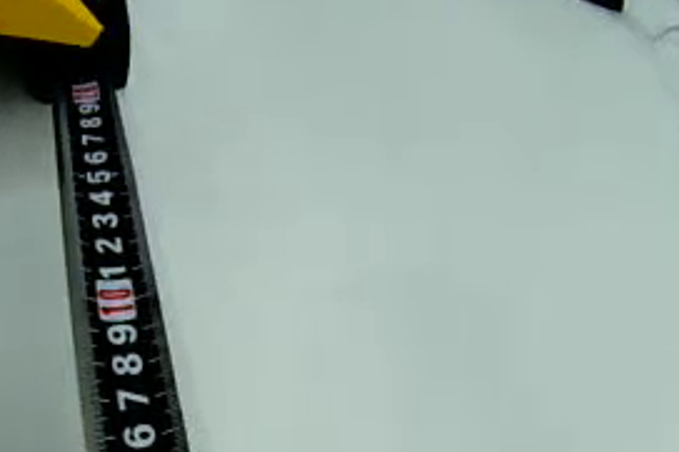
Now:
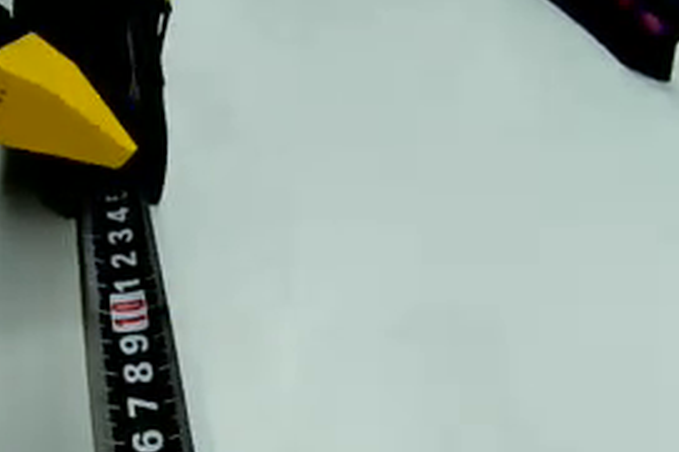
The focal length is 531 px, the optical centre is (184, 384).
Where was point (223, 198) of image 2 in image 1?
[182, 91]
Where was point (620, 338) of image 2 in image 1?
[561, 210]
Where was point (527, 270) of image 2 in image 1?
[465, 148]
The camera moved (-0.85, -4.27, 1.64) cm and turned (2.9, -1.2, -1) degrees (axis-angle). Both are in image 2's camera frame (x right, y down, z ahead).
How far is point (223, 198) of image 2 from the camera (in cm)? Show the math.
Match in image 1: (182, 91)
Lens distortion: too large to triangulate
Depth by eye ≈ 18.1 cm
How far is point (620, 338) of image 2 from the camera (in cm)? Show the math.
Match in image 1: (561, 210)
Lens distortion: too large to triangulate
Depth by eye ≈ 15.4 cm
